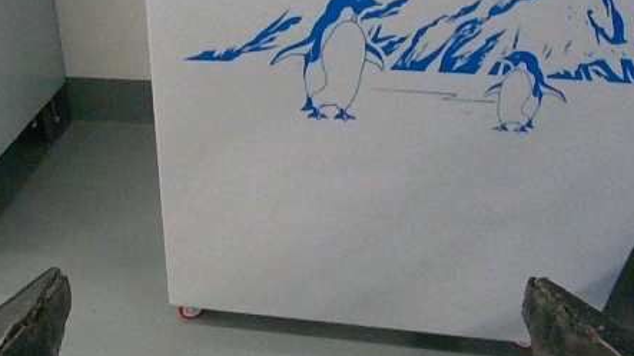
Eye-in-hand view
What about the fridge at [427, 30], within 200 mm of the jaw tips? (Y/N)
N.
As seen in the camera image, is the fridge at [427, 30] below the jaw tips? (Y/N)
N.
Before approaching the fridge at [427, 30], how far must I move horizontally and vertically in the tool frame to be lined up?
146 mm right / 66 mm down.
